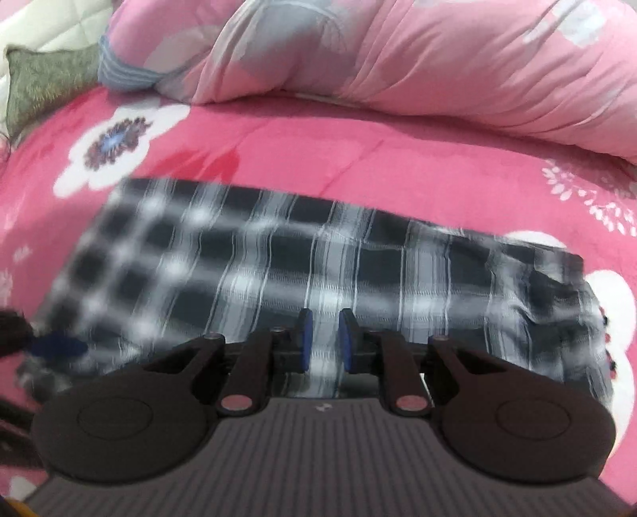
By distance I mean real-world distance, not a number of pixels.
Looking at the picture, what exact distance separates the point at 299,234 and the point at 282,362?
0.418 ft

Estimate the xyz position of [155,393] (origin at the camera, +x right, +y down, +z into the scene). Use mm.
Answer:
(-38, 31, 54)

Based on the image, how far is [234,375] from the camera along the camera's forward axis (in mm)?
69

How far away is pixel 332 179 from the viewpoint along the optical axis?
248mm

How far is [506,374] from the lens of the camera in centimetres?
6.2

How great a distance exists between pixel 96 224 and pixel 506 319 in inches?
14.17

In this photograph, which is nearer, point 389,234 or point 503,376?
point 503,376

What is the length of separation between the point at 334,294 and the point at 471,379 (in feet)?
0.422

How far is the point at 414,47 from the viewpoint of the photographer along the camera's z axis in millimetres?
191

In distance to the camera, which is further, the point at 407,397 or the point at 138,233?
the point at 138,233

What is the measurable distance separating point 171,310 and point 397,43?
271 mm

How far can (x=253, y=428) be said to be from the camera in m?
0.049

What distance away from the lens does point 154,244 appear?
0.217m

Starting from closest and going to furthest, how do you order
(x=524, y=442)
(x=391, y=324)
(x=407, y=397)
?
(x=524, y=442) < (x=407, y=397) < (x=391, y=324)

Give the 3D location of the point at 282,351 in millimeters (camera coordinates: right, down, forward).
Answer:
(-13, 29, 88)

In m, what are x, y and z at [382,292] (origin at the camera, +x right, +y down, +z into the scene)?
(0.036, 0.022, 0.187)

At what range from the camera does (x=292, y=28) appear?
0.700 ft

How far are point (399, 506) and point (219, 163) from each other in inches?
11.50

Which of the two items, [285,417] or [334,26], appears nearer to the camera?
[285,417]

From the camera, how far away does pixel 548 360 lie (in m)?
0.153

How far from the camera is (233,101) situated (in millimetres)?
327

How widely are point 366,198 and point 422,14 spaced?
6.64 inches

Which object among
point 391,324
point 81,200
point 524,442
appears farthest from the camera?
point 81,200
